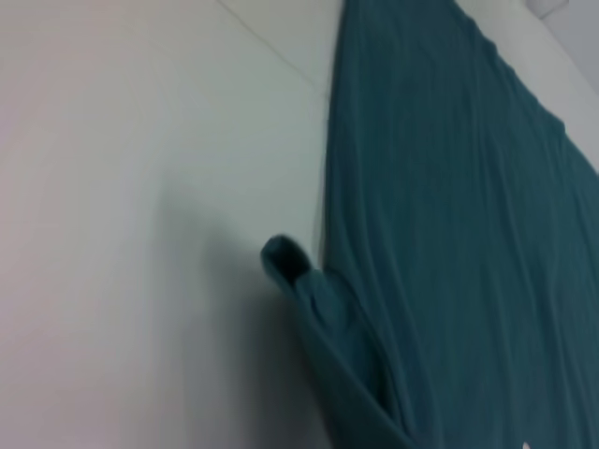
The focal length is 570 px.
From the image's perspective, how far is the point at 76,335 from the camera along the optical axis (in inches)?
7.14

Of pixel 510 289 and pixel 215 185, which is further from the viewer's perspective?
pixel 510 289

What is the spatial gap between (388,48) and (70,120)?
295 millimetres

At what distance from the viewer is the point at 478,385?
33.3cm

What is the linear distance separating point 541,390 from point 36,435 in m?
0.333

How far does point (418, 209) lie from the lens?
37.3cm

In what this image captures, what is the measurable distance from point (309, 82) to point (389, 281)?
132 mm

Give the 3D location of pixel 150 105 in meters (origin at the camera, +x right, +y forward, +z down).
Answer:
(-0.061, 0.245, -0.053)

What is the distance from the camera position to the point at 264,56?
32.4 cm

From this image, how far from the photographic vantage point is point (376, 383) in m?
0.265

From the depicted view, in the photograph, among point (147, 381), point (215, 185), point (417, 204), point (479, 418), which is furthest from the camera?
point (417, 204)

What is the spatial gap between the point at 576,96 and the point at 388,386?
76.9cm

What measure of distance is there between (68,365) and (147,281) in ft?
0.139

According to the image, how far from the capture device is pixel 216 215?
0.807 ft

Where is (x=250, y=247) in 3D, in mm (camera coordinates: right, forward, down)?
(-19, 253, 8)

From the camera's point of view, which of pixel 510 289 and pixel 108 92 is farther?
pixel 510 289

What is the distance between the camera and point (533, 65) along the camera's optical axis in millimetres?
760

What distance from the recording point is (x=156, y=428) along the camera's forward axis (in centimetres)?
18.8

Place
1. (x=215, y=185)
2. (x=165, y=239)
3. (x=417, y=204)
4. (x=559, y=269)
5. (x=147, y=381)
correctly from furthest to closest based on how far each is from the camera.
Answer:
(x=559, y=269) > (x=417, y=204) > (x=215, y=185) > (x=165, y=239) > (x=147, y=381)

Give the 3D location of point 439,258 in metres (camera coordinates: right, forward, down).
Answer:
(0.093, 0.364, 0.019)

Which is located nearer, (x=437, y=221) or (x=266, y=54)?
(x=266, y=54)

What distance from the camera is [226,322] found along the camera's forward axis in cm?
22.6

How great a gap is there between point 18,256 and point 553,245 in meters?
0.471
